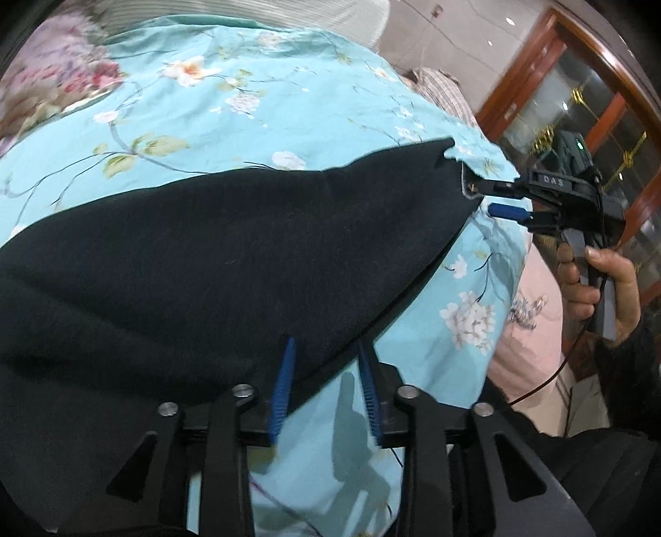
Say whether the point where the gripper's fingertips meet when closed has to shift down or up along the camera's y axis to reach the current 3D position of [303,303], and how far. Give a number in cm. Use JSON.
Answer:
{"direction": "up", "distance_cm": 2.0}

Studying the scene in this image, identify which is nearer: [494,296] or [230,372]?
[230,372]

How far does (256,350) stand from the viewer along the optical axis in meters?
0.120

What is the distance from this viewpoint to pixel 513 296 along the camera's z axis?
0.235 metres

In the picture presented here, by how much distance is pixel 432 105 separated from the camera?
1.730ft

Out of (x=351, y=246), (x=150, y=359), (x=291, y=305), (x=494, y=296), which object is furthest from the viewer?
(x=494, y=296)

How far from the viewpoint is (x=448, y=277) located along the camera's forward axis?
0.669 feet

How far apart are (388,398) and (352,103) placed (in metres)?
0.412

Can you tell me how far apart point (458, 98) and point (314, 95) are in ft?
4.849

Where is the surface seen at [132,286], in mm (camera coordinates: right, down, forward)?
(-95, 4, 100)

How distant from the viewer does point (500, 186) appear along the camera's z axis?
0.212m

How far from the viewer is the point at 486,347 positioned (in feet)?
0.603

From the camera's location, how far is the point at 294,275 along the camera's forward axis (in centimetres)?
14.6

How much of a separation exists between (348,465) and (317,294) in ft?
0.331

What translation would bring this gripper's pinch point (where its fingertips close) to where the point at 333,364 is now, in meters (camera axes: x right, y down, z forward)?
(0.005, 0.014, 0.008)

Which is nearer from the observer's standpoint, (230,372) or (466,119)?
(230,372)

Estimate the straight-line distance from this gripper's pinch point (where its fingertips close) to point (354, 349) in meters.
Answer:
0.025

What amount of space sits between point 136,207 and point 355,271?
0.467 ft

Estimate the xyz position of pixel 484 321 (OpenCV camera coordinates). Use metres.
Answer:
(0.143, 0.039, 0.195)

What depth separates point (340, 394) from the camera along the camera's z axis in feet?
0.435

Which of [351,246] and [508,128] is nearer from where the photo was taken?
[351,246]

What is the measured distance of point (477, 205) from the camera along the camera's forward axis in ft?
0.871

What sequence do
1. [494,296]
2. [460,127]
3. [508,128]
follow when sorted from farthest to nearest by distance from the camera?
1. [508,128]
2. [460,127]
3. [494,296]

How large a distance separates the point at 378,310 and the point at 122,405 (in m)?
0.157

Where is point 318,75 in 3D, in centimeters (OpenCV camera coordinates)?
(-1.2, -37.6, 36.4)

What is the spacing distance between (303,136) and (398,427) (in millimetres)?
273

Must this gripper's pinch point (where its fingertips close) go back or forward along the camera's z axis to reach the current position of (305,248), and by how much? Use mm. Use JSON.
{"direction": "forward", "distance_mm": 26}
